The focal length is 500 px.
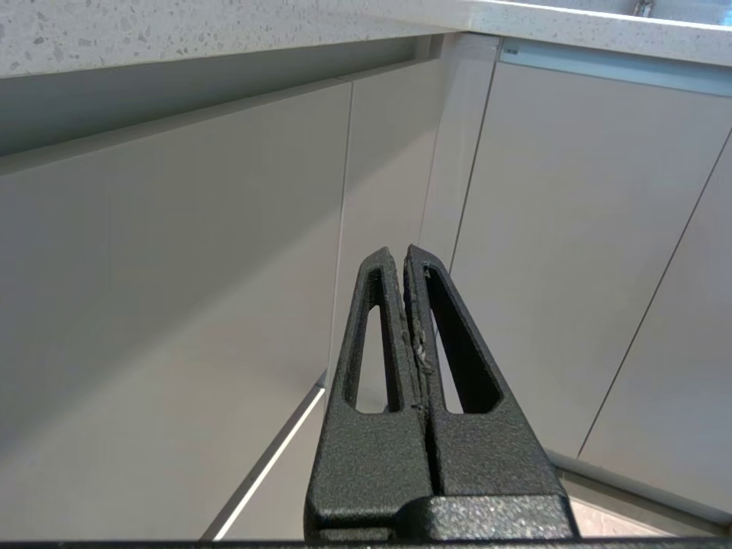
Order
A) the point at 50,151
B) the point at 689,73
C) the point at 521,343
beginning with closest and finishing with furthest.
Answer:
the point at 50,151 → the point at 689,73 → the point at 521,343

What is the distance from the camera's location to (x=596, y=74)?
2.187 feet

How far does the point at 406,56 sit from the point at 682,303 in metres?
0.552

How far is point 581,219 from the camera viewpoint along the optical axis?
0.759m

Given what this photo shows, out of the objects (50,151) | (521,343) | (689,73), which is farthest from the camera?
(521,343)

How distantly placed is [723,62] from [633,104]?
0.334 ft

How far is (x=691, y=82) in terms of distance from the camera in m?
0.633

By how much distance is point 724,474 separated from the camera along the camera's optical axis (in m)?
0.865

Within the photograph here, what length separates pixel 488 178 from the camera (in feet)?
2.575

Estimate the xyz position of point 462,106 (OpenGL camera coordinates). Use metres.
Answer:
(0.144, 0.252, -0.750)

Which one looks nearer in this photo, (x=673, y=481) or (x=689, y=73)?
(x=689, y=73)

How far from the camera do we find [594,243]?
0.769 metres

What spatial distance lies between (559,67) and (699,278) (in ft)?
1.217

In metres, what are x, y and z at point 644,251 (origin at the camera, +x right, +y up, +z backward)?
(0.416, 0.035, -0.745)

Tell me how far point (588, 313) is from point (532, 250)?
0.143 meters

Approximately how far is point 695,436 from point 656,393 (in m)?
0.106

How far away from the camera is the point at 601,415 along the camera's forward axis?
2.961ft

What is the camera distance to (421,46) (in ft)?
2.162

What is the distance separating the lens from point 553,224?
779 mm

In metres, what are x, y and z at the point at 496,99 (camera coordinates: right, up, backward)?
(0.190, 0.255, -0.728)

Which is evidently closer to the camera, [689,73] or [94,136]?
[94,136]

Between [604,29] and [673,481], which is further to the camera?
[673,481]

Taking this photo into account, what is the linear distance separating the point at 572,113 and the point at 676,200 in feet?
0.622
